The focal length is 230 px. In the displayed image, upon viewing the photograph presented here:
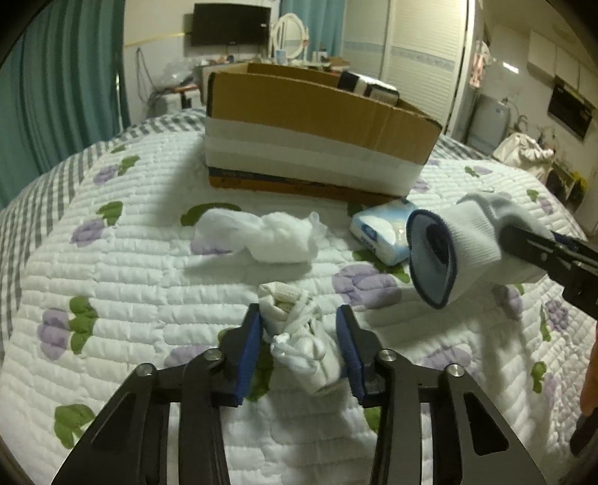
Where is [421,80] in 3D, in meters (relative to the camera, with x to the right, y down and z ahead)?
(1.137, -1.530, 1.568)

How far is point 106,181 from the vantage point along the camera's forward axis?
0.658ft

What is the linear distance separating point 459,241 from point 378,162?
0.120 m

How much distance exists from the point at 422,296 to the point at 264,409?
0.104 m

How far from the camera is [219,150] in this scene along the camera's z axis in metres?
0.183

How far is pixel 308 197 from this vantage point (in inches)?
8.74

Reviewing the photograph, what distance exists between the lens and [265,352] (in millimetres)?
117

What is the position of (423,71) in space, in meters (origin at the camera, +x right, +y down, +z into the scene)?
(1.146, -1.604, 1.498)

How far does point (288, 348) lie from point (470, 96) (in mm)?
2749

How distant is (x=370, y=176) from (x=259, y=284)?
0.467 ft

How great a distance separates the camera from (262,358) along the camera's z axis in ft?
0.374

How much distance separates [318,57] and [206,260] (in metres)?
2.620

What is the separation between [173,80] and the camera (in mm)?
1129

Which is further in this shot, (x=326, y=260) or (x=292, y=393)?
(x=326, y=260)

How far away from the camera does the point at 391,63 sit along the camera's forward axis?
1.699 meters

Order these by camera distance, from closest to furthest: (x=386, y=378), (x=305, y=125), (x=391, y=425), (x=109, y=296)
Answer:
(x=391, y=425) → (x=386, y=378) → (x=109, y=296) → (x=305, y=125)

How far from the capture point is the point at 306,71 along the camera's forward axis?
27.2 cm

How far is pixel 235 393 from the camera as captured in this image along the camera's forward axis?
6.0cm

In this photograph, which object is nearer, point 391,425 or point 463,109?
point 391,425

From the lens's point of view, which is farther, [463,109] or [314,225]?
[463,109]

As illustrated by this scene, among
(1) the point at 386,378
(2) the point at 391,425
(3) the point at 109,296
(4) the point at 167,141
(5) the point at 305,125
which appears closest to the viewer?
(2) the point at 391,425

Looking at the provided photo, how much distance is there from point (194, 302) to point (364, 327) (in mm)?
105

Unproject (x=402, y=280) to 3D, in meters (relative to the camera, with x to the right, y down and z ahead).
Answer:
(0.075, 0.027, 0.157)
